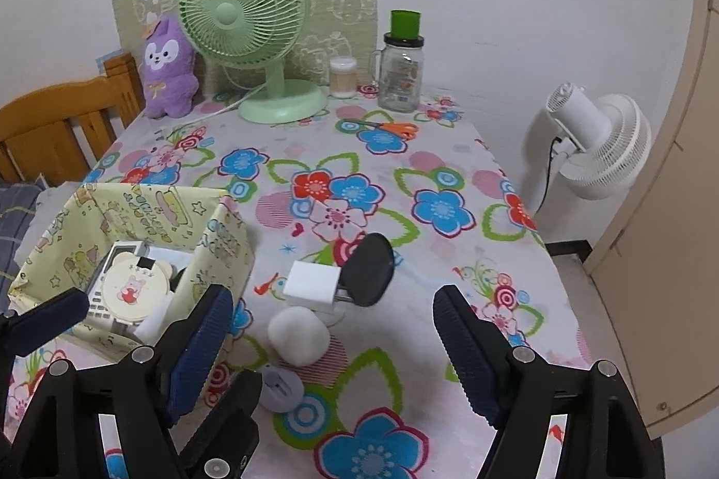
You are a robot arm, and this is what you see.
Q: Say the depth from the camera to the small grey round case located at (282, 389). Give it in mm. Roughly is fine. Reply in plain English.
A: The distance between the lens and the small grey round case located at (282, 389) is 225 millimeters.
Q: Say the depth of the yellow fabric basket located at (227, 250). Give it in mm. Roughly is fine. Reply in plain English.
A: The distance between the lens and the yellow fabric basket located at (227, 250) is 256 millimeters.
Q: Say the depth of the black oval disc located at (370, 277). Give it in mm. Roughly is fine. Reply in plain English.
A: The distance between the lens and the black oval disc located at (370, 277) is 289 millimeters.
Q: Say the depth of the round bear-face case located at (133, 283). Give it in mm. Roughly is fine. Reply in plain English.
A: The distance between the lens and the round bear-face case located at (133, 283) is 265 millimeters.
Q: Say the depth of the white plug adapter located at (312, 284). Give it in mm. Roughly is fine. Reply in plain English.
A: The distance between the lens and the white plug adapter located at (312, 284) is 282 millimeters.
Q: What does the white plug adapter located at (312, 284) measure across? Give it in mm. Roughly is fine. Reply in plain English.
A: The true width of the white plug adapter located at (312, 284) is 47 millimeters.
